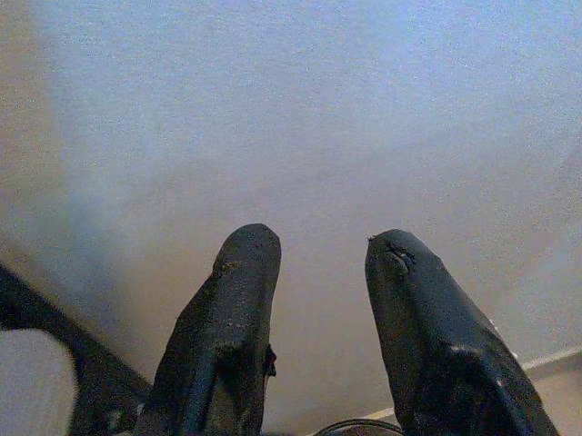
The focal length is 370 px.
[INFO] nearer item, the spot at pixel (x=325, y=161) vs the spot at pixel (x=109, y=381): the spot at pixel (x=325, y=161)
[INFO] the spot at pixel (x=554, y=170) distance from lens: 36.2 centimetres
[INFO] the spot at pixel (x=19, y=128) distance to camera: 20.5 centimetres
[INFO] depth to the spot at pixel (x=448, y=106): 27.4 centimetres
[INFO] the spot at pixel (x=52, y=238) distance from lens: 25.7 centimetres
